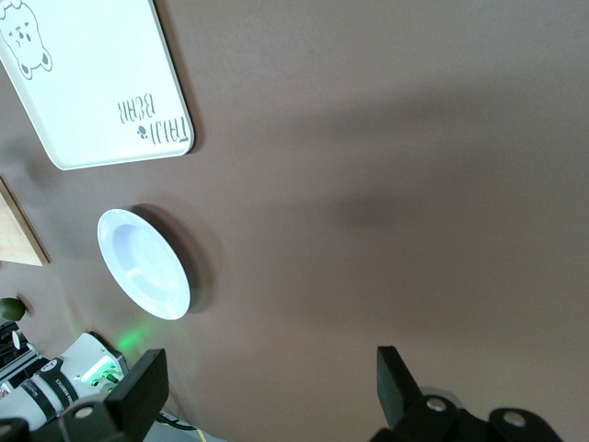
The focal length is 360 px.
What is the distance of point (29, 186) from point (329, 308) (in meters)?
0.72

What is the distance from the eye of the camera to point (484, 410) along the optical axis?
0.42 m

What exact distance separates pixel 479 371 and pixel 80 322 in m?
1.02

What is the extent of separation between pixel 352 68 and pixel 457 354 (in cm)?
33.0

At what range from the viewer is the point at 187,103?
0.45 metres

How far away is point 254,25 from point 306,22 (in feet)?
0.19

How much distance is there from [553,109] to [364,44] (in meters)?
0.16

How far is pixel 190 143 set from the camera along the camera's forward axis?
1.501ft

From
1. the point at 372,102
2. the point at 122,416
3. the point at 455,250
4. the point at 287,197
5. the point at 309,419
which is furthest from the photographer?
the point at 309,419

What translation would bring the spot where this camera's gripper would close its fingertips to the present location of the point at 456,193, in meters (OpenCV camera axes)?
(0.158, -0.086, 0.165)

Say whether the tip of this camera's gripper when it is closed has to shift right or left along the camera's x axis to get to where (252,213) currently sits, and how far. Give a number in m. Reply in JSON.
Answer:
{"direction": "left", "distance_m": 0.047}

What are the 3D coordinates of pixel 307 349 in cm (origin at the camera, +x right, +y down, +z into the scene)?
(1.7, 19.1, 53.6)

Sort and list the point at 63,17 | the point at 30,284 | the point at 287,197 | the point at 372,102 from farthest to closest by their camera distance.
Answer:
the point at 30,284 > the point at 63,17 > the point at 287,197 > the point at 372,102

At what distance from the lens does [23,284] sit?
1112mm

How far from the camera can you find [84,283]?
861mm

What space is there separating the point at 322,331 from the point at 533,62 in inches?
15.31

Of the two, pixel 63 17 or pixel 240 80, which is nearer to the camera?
pixel 240 80

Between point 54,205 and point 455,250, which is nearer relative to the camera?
point 455,250

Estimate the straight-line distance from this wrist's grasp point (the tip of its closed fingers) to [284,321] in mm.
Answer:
383

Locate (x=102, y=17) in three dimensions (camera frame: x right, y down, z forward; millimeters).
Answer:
(-248, -261, 450)

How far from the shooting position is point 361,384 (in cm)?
51.1

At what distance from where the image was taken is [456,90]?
292 millimetres

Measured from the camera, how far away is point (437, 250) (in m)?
0.36

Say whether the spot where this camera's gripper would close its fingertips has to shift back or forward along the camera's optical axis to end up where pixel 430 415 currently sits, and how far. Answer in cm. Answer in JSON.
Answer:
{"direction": "back", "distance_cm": 6.5}

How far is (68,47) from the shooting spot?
507 millimetres

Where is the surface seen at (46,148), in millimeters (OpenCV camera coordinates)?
(-452, -133, 637)

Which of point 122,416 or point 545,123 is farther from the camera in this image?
point 545,123
